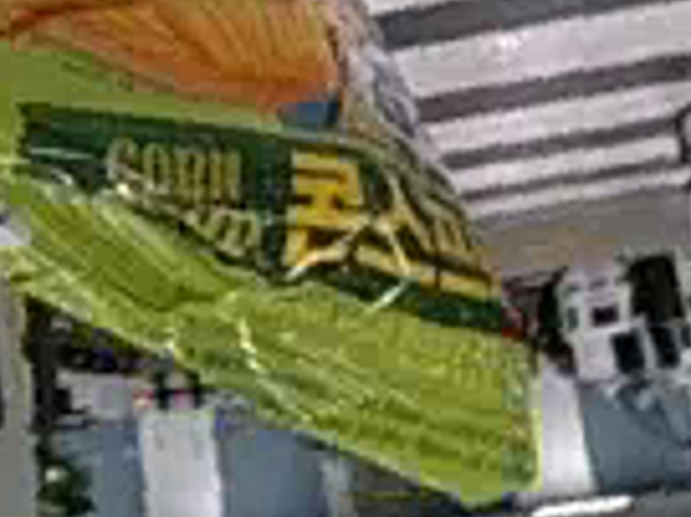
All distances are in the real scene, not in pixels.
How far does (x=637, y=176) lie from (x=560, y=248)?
5.781 feet

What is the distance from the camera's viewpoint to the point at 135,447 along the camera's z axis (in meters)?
13.823

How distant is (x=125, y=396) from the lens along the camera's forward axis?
12.195m

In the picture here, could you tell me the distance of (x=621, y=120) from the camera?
437.8cm

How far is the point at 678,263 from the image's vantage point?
29.118 ft

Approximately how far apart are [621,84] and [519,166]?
48.67 inches

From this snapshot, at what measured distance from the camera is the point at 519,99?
383.7 centimetres

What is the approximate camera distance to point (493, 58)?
3323 mm

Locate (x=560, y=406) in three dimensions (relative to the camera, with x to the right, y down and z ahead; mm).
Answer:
(2456, 1673, 13260)

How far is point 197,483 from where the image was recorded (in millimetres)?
13643

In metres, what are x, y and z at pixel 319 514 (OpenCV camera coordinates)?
(-0.324, 2.974, 13.562)

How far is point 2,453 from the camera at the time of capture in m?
2.784

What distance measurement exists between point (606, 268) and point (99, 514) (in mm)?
7564

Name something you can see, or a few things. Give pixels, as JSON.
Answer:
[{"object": "green bag", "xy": [217, 151]}]
